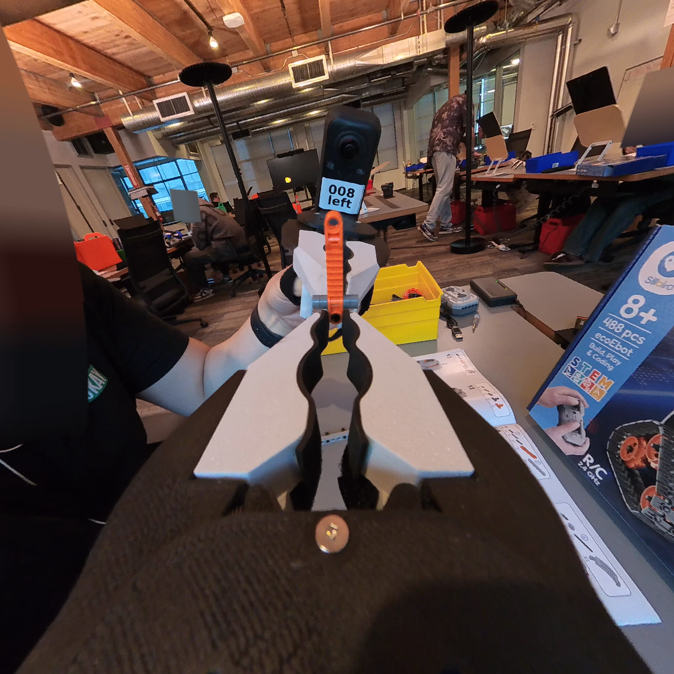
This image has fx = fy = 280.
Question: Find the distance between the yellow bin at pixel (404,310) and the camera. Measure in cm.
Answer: 53 cm.

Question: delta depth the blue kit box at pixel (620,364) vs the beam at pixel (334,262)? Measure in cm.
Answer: 13 cm.

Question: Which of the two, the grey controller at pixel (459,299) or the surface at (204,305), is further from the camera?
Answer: The surface at (204,305).

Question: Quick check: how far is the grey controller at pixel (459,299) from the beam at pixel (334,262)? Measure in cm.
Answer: 56 cm.

